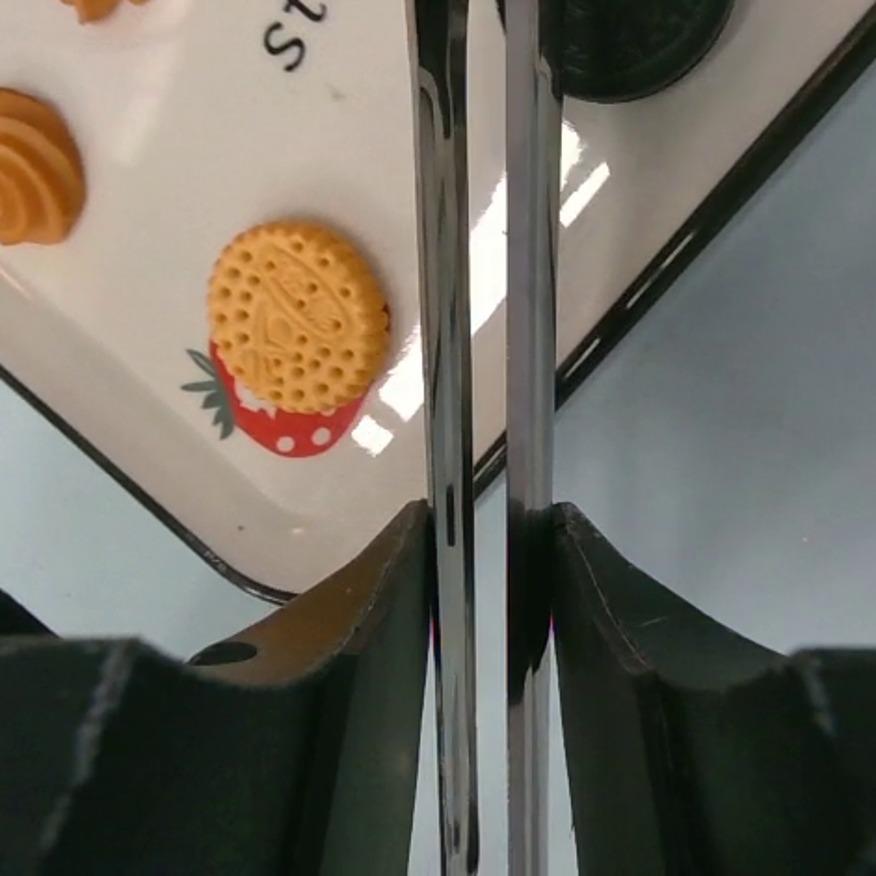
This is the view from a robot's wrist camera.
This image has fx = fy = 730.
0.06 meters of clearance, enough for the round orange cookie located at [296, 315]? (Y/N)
Y

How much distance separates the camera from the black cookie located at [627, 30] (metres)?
0.136 meters

